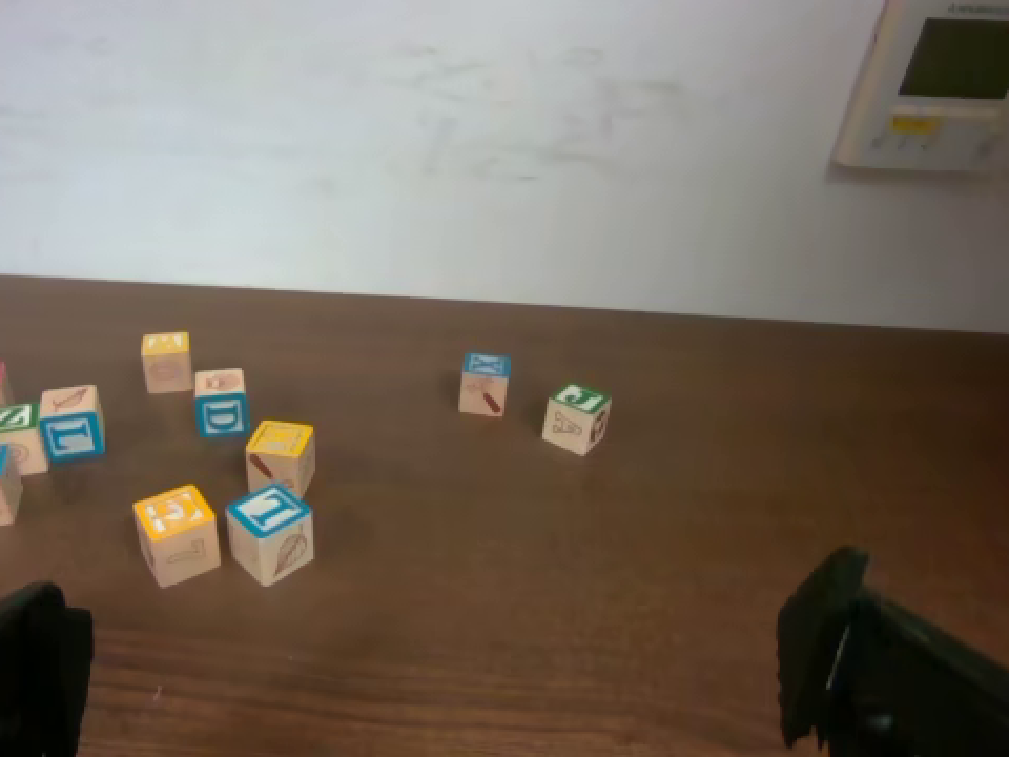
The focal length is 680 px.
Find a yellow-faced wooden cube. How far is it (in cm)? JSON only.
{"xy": [173, 516], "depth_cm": 32.0}
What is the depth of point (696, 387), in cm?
51.4
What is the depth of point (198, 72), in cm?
54.8
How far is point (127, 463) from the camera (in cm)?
40.3
